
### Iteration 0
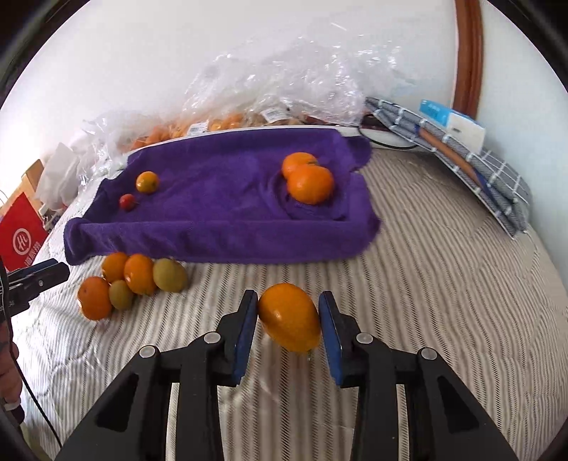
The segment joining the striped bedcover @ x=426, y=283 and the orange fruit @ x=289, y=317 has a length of 123mm.
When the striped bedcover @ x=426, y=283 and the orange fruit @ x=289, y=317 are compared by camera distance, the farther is the striped bedcover.

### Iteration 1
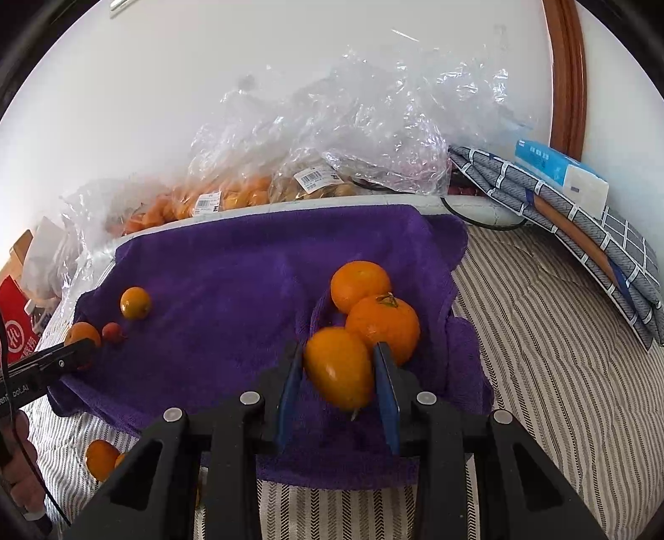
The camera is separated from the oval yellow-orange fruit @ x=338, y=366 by 101mm.

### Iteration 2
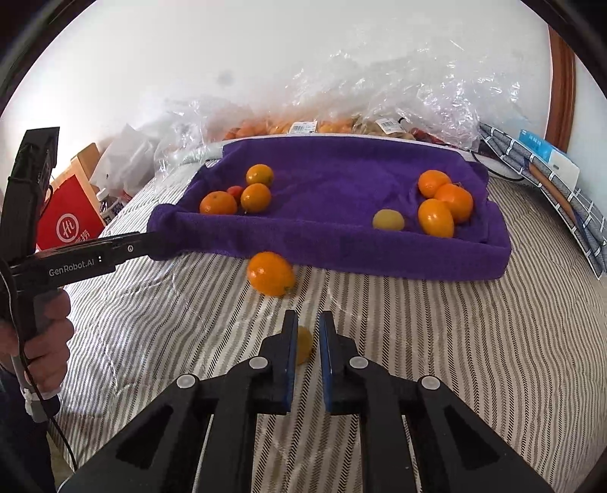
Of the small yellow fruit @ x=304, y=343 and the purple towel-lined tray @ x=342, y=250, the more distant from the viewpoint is the purple towel-lined tray.
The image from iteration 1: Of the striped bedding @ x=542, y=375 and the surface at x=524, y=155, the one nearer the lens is the striped bedding @ x=542, y=375.

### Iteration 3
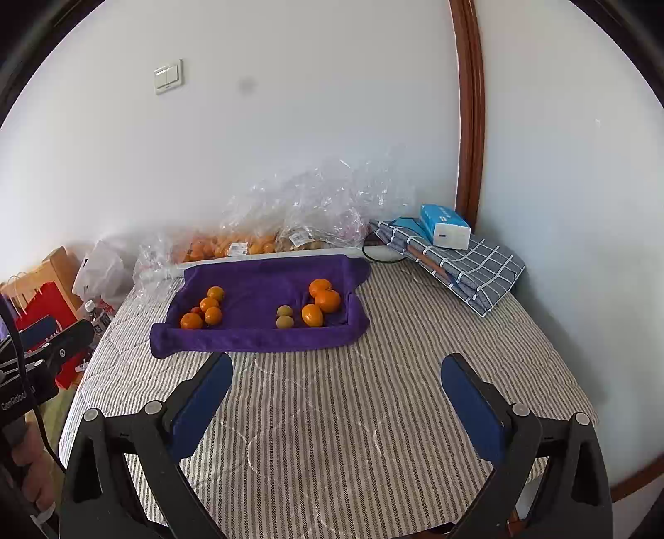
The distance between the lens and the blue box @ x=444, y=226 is 509mm.
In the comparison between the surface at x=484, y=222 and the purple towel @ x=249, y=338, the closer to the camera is the purple towel @ x=249, y=338.
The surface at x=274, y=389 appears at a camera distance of 322mm.
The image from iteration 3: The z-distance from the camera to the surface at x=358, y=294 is 479mm.
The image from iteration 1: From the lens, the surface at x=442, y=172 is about 225mm away.
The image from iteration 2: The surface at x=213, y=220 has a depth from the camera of 199mm.
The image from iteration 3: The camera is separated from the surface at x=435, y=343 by 370mm.
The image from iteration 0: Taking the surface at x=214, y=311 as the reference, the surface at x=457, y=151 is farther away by 62mm.
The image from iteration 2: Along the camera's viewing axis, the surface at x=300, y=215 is 237mm out.
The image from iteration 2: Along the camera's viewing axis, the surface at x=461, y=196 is 183mm out.
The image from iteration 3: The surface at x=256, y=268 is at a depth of 526mm.
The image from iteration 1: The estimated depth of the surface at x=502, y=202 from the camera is 228mm.
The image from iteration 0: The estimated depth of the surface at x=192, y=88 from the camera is 365mm.
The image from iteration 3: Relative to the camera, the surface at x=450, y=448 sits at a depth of 233mm.
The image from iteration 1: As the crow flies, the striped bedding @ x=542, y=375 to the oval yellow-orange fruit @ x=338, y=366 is 144mm.
